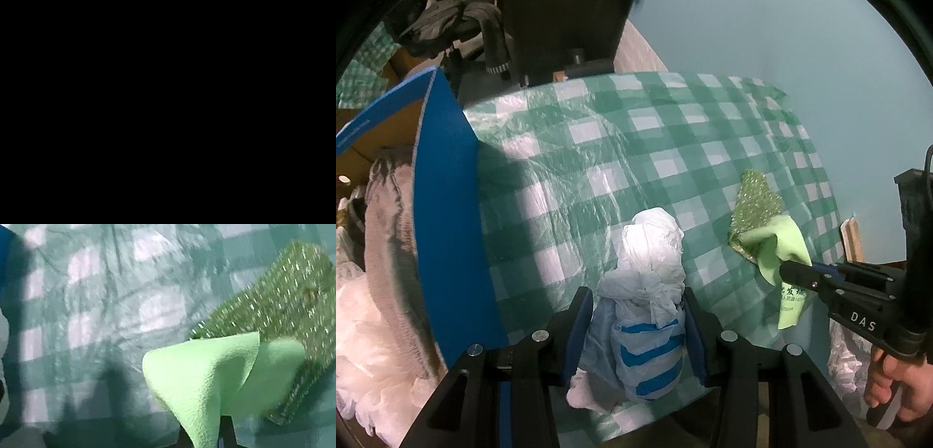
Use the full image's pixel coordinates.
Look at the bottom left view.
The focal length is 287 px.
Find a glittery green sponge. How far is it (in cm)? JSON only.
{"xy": [299, 313], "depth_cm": 16.6}
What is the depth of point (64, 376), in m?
0.22
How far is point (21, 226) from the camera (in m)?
0.26
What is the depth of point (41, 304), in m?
0.23
